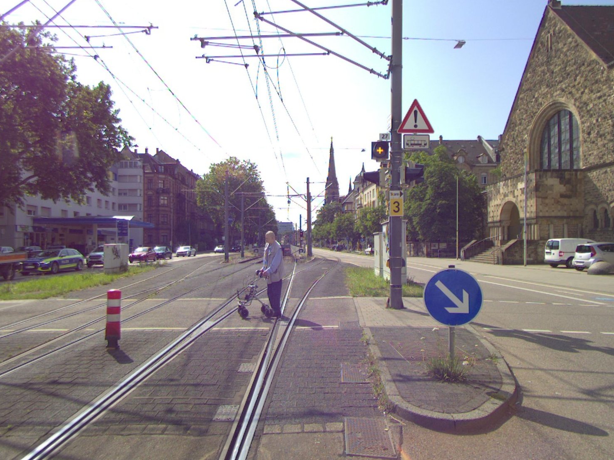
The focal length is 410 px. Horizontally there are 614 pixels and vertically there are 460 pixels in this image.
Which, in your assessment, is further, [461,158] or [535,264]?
[461,158]

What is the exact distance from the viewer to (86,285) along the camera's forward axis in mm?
12906

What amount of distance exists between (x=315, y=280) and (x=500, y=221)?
28.1 meters

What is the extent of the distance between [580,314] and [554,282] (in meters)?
8.58

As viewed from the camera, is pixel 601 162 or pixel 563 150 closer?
pixel 601 162

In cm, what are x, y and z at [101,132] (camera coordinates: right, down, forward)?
(-1775, -806, 3481)

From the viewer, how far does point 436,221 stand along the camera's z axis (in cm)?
4477

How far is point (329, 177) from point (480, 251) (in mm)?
14642

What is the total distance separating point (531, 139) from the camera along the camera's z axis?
3848 cm

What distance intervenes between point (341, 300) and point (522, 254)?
24.5m

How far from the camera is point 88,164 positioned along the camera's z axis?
35172 millimetres

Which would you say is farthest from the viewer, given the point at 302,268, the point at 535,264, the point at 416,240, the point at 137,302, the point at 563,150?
the point at 416,240

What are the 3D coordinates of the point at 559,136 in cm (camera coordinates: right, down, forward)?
(2094, -744, 3523)

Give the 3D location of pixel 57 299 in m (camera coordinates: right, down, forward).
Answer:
(-6.33, 1.71, 10.13)

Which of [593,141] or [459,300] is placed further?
[593,141]

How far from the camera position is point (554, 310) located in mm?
9132

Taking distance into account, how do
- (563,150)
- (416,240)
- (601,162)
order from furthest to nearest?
(416,240) > (563,150) > (601,162)

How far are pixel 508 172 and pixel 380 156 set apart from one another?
29623mm

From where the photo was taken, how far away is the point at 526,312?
28.4 feet

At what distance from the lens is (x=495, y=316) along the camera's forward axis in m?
8.09

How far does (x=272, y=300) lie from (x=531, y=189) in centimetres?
2957

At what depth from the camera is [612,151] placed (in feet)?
94.5

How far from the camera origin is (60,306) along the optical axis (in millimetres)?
9228
